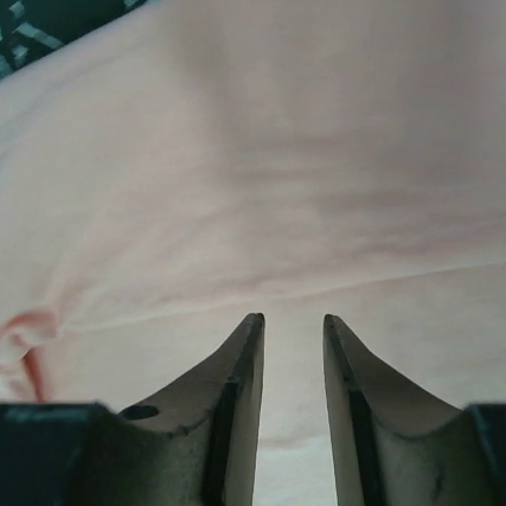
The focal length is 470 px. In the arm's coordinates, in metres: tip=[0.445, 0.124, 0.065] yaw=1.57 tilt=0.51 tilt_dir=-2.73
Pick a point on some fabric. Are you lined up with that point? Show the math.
Fabric: at (426, 159)
Spot straight below the gripper: (320, 265)
Offset right in the picture ≈ 0.039 m
Offset up in the picture ≈ 0.045 m
Picture right, in the arm's axes = (cos(yaw), sin(yaw)) = (cos(1.57), sin(1.57)) = (0.001, 1.000)
Picture up, in the arm's axes = (-sin(yaw), cos(yaw)) = (-1.000, 0.001)
Move = offset right * picture right + offset up * picture up = 0.039 * (0.001, 1.000) + 0.045 * (-1.000, 0.001) = (-0.045, 0.039) m
Goal = tip + move = (0.445, 0.124) + (-0.045, 0.039) = (0.400, 0.163) m
Length of the move = sqrt((-0.045)^2 + 0.039^2) = 0.060 m
Lined up (within 0.02 m)? 0.060 >= 0.02, so no
